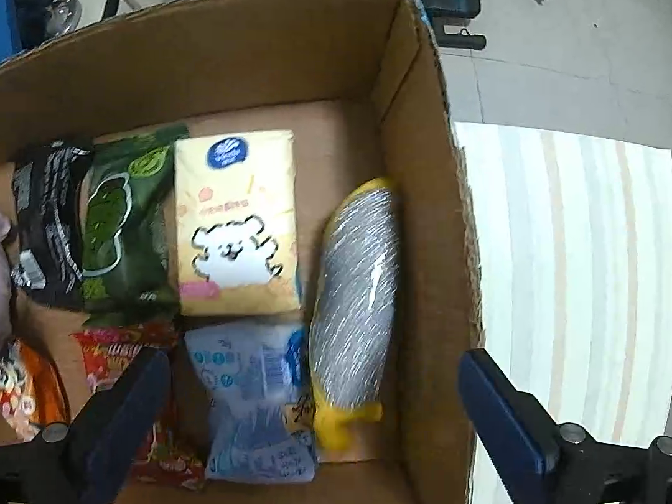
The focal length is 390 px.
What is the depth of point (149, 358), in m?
0.096
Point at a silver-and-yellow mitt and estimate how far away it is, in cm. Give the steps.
Position in the image: (354, 302)
Edge pixels: (315, 309), (393, 318)
Size in pixels = √((393 - 315)² + (318 - 309)²) = 79 px
Physical size ≈ 3.9 cm
Distance from the camera = focal length · physical size / size in pixels = 390 · 3.9 / 79 = 19.3 cm
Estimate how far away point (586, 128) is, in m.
0.918
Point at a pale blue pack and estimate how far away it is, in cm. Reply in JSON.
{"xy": [256, 402], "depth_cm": 17.9}
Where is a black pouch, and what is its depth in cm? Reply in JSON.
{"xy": [45, 221], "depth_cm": 19.5}
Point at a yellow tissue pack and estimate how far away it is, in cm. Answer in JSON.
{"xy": [237, 221], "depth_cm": 17.3}
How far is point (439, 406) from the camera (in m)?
0.147
